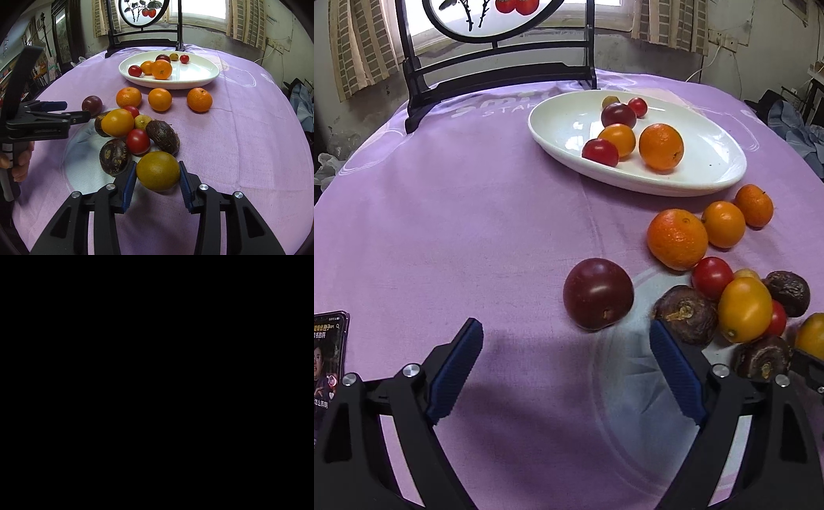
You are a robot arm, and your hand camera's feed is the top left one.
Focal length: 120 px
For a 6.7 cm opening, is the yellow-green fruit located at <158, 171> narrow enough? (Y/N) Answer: Y
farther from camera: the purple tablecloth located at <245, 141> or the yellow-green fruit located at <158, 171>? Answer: the purple tablecloth
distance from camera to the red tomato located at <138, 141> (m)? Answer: 0.133 m
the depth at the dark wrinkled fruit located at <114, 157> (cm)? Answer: 11.9 cm
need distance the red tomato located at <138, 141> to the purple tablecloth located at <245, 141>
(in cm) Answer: 15.6 cm
